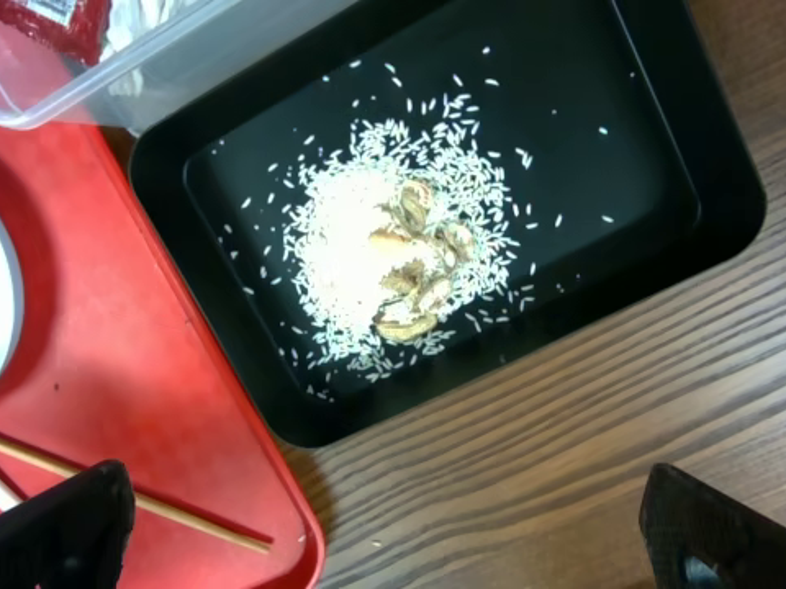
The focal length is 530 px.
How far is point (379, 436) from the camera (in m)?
0.322
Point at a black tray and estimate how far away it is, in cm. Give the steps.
Position in the image: (608, 100)
Opposite edges: (194, 295), (703, 55)
Size in the image = sqrt((703 - 194)^2 + (295 - 55)^2) = 563 px
Physical size ≈ 27.1 cm
Depth = focal length * physical size / size in the image = 530 * 27.1 / 563 = 25.5 cm
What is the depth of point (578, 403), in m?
0.307
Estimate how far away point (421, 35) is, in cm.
27.6
